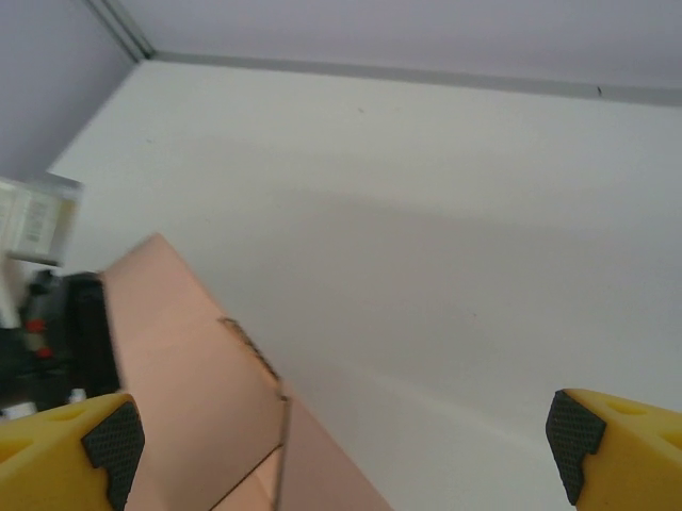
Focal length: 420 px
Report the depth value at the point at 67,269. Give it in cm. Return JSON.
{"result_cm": 48.4}
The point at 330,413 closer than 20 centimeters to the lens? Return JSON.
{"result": false}
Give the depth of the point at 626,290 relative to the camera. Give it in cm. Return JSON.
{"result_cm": 30.3}
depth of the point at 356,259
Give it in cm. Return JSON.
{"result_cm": 38.1}
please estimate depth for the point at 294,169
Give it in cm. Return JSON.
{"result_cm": 45.9}
